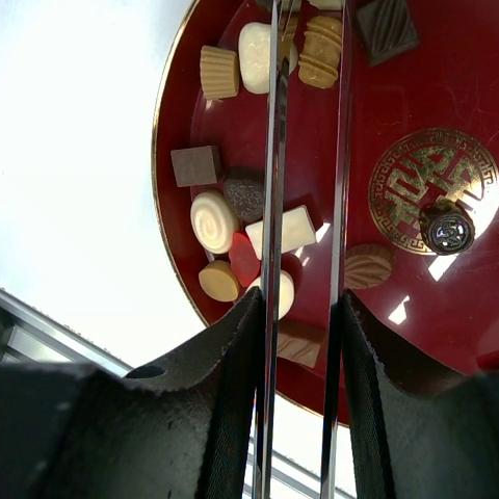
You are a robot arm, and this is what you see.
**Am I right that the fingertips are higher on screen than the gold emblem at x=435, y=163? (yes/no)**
No

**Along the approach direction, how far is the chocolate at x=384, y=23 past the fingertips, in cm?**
11.7 centimeters

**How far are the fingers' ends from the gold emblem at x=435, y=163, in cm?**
11.6 centimeters

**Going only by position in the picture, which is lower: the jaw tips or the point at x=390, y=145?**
The jaw tips

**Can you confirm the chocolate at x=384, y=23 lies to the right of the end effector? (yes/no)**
Yes

